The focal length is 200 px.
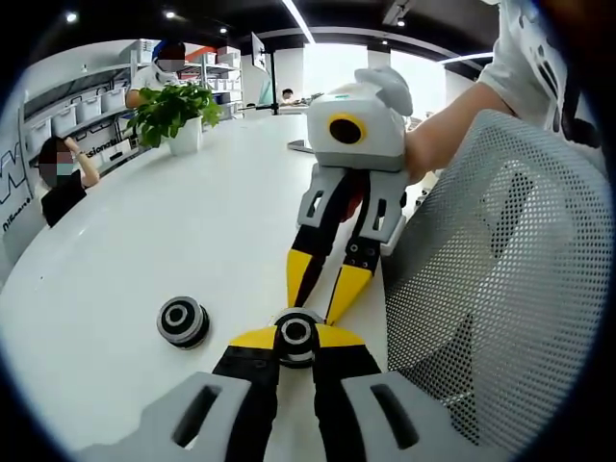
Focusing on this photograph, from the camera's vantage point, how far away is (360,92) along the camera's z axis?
111 millimetres

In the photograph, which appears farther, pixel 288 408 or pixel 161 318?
pixel 161 318

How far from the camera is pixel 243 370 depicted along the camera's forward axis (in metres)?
0.06

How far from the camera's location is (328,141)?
0.463 feet

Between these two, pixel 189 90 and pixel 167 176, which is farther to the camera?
pixel 189 90

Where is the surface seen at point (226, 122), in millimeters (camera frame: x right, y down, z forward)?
(-630, -894, 1364)

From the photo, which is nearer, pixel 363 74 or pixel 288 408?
pixel 288 408

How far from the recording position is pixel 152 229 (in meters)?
0.24

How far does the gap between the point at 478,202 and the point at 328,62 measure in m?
5.51

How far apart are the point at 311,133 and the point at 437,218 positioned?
0.435 ft

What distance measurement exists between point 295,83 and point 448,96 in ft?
12.84

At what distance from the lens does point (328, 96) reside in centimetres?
11.7

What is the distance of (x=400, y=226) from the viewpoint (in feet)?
0.44

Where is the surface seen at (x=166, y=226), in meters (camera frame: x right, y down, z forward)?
(-0.203, -0.012, 0.249)

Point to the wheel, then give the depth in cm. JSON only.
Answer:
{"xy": [295, 332], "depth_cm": 12.5}

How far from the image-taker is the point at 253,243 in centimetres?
22.2

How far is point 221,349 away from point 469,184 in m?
0.24

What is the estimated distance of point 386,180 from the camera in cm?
14.7
